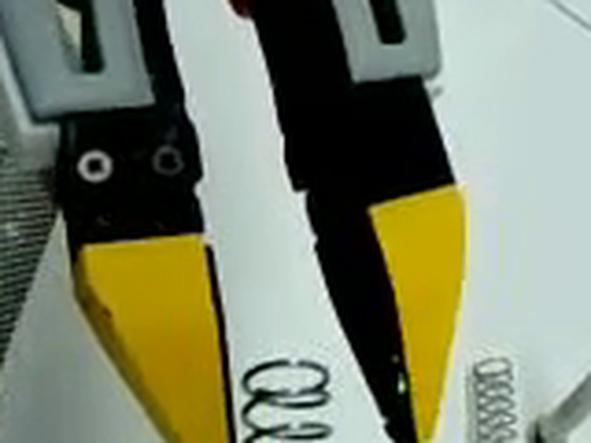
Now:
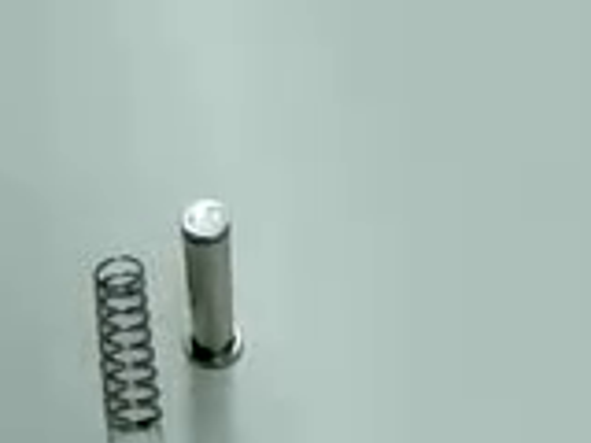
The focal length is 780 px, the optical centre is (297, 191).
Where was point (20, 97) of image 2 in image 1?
hidden
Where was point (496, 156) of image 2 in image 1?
out of view
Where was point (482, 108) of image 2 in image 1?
out of view
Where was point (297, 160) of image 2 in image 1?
out of view
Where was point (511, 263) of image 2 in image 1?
out of view
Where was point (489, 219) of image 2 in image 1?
out of view
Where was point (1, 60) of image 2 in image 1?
hidden
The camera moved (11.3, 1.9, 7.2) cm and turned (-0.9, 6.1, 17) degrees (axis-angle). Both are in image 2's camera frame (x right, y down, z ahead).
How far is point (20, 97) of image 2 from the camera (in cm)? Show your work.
Match in image 1: hidden, so can't triangulate
Depth ≈ 29.0 cm
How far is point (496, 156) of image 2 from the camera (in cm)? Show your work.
Match in image 1: out of view, so can't triangulate
Depth ≈ 28.2 cm
